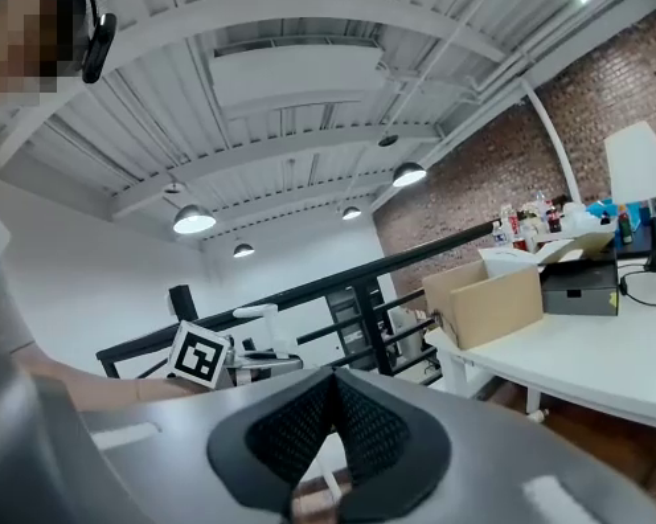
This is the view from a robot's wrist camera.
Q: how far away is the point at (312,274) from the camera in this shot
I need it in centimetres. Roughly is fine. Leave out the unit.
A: 562
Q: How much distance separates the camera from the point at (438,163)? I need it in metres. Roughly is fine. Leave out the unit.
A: 3.39
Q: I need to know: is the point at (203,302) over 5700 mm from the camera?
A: no
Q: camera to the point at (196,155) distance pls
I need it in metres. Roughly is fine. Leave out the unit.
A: 2.29
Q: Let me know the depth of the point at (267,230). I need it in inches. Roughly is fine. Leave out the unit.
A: 218
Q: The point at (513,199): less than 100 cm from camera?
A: no
